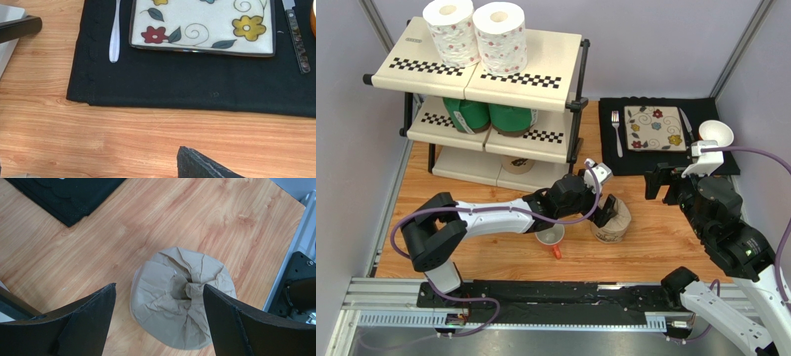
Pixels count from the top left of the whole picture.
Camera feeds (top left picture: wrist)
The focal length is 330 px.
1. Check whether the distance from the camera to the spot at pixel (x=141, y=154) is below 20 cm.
no
